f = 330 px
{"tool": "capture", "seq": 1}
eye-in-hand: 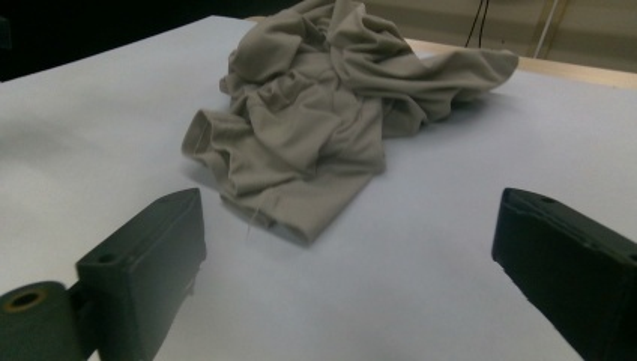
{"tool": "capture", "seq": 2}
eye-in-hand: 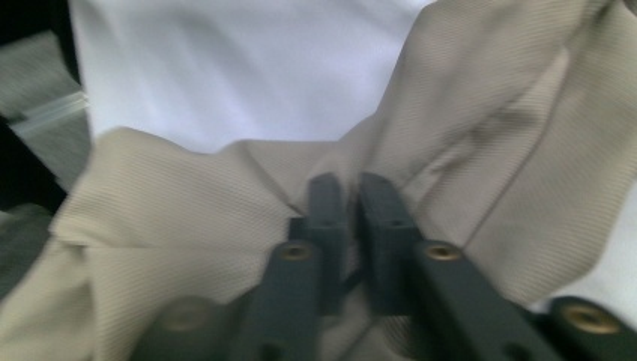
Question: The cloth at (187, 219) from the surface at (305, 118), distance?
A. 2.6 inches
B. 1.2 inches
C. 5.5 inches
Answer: A.

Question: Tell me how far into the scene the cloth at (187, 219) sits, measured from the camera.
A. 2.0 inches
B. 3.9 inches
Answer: B.

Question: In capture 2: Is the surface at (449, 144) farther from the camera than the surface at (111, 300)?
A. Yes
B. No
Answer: A.

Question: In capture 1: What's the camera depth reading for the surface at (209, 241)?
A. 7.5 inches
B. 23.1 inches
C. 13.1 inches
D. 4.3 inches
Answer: A.

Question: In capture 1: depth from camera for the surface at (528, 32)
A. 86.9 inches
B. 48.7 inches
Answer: B.

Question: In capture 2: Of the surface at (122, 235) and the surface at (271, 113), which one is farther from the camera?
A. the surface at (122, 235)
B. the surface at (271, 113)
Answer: B.

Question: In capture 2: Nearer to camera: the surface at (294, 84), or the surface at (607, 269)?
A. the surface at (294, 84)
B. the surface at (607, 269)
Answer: B.

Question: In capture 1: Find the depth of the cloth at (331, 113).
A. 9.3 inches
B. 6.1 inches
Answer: A.

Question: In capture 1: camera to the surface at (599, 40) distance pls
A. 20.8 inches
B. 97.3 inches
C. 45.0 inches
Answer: C.

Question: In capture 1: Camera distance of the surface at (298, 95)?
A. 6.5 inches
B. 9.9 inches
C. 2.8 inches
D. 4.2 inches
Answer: B.

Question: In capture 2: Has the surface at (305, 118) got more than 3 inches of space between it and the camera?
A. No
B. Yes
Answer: B.

